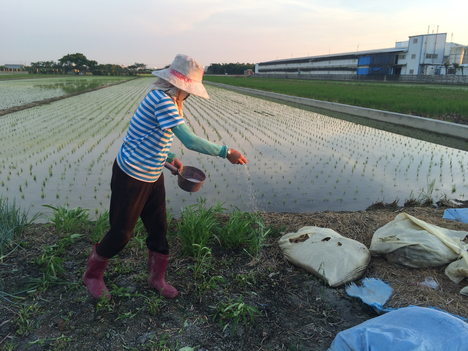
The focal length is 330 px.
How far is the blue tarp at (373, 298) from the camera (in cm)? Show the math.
Opposite edges: (352, 282), (395, 309)
Physical span: about 33.4 cm
Span in pixels = sqrt((395 - 352)^2 + (309 - 282)^2) = 51 px
Depth = focal length * physical span / span in pixels = 330 * 33.4 / 51 = 216.1 cm
